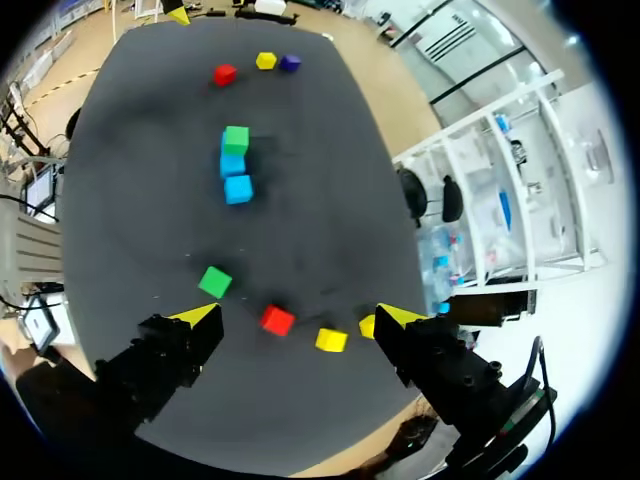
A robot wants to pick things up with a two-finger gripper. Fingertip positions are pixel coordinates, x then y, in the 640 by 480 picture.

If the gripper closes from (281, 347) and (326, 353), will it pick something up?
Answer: No

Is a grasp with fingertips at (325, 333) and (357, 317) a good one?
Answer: No

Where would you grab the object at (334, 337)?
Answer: [[306, 336], [346, 341]]

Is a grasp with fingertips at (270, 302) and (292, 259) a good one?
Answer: No

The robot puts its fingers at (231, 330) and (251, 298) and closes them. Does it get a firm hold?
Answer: No

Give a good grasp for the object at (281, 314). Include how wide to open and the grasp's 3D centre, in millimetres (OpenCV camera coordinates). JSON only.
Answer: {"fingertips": [[263, 333], [284, 303]], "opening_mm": 52, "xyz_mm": [-44, 119, 275]}

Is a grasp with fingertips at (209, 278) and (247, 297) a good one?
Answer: No

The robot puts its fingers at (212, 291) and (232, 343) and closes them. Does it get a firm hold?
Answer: No

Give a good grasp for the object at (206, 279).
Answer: [[198, 271], [232, 291]]

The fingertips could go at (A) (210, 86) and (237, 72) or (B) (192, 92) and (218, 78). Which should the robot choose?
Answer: A

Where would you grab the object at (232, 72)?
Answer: [[209, 76], [239, 78]]

